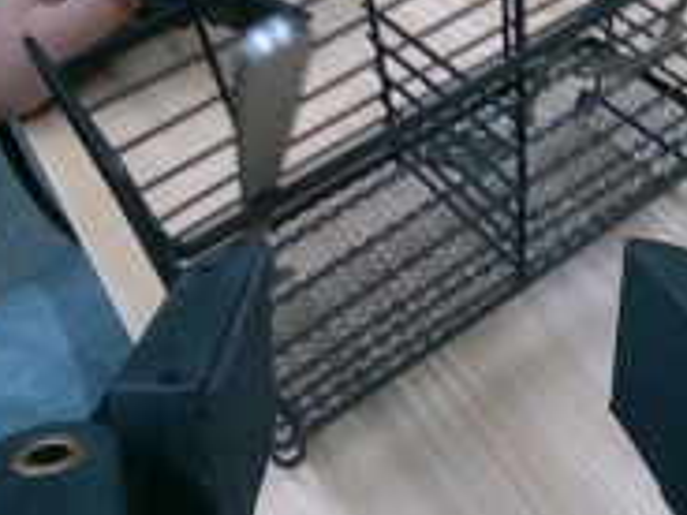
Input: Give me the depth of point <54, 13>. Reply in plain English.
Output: The z-distance from the camera to point <54, 13> is 0.376 m.
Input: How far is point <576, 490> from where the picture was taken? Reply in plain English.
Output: From where the picture was taken, point <576, 490> is about 0.253 m away.
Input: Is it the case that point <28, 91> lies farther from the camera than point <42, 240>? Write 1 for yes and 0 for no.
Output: 0
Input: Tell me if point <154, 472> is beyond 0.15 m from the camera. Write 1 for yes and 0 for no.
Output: 0
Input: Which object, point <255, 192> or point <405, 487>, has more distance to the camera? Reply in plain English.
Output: Of the pair point <255, 192> and point <405, 487>, the one farther out is point <405, 487>.
